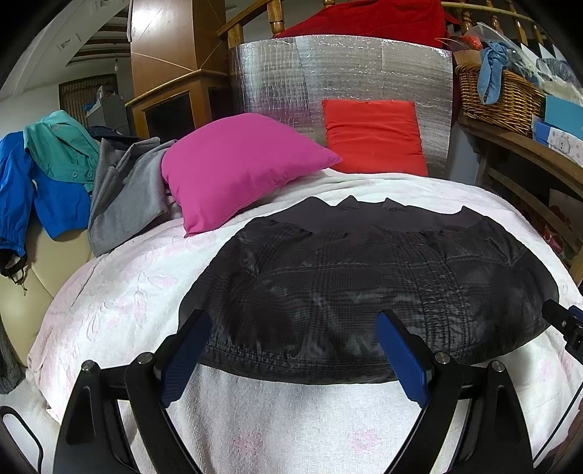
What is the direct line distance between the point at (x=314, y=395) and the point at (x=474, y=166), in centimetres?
approximately 129.6 centimetres

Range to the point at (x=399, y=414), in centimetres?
approximately 14.7 centimetres

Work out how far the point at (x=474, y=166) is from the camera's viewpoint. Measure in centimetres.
approximately 82.8 centimetres

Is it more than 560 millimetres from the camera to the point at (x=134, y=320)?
no

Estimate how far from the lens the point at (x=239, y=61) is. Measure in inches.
approximately 28.5 inches

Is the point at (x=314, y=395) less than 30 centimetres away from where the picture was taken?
yes

